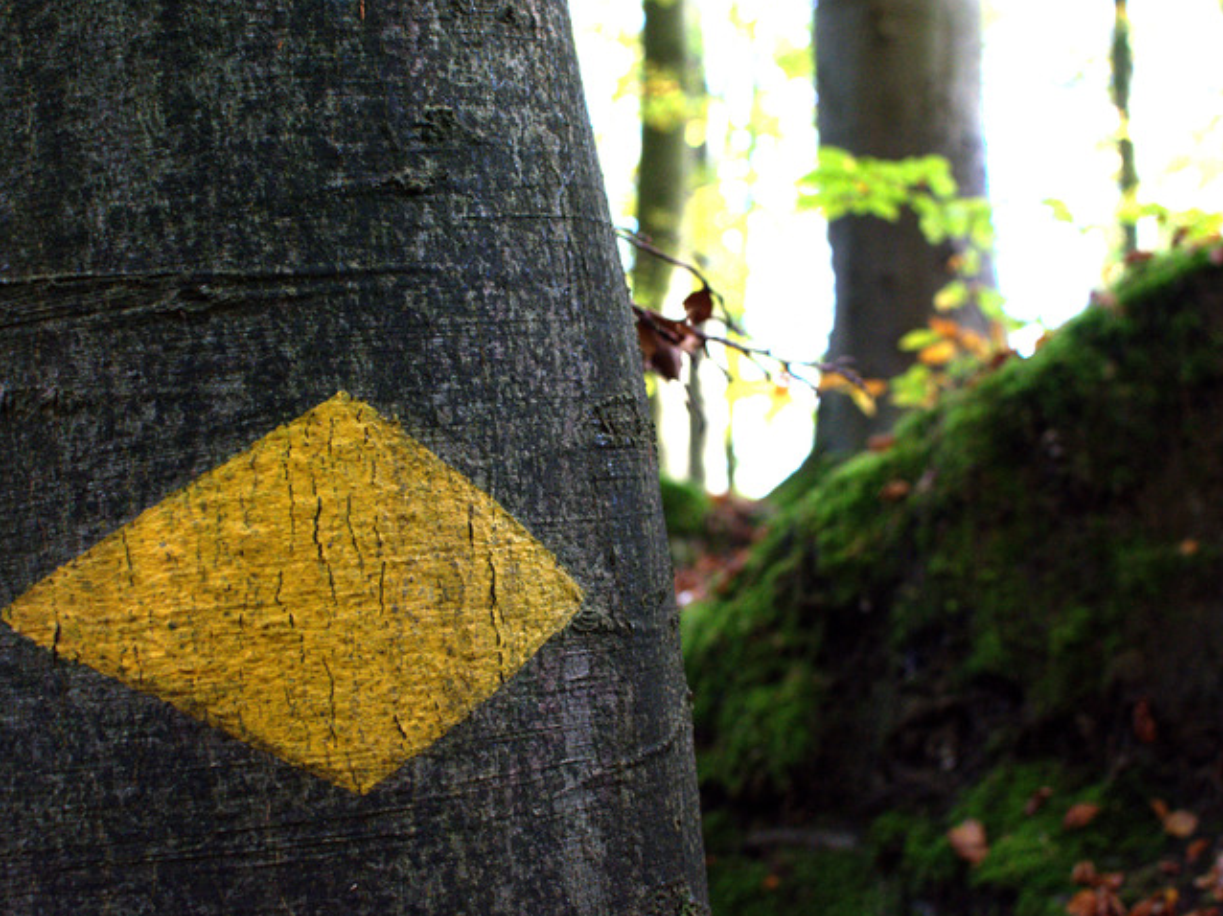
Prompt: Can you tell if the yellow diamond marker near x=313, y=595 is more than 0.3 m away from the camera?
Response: Yes

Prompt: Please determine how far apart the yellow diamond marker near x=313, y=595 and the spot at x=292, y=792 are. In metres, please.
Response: 0.048

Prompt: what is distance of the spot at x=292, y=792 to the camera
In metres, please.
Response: 0.366

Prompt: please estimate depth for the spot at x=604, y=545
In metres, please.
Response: 0.387

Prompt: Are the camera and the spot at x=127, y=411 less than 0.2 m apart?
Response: No

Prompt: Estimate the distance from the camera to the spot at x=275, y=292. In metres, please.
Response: 0.371

